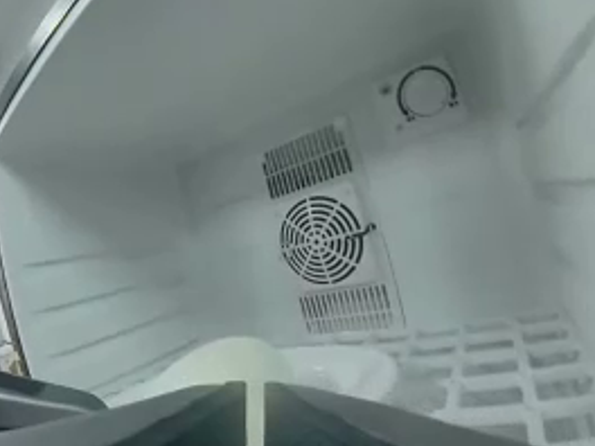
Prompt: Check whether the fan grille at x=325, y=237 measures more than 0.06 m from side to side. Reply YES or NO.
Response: YES.

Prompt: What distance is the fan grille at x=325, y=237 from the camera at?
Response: 0.291 m.

